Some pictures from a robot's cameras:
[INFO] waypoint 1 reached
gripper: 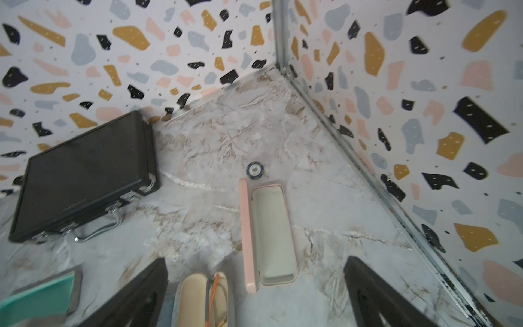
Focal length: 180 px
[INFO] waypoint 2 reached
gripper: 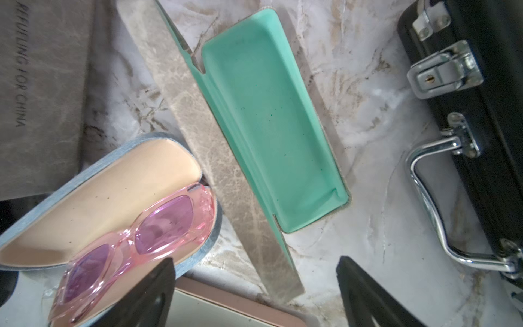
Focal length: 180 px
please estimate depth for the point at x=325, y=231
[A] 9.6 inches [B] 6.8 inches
[B] 6.8 inches
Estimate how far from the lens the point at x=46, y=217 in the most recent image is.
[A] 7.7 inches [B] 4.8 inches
[B] 4.8 inches
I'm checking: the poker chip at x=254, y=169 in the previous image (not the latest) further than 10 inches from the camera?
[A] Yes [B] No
[A] Yes
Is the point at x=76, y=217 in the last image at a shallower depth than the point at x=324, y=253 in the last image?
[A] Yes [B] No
[A] Yes
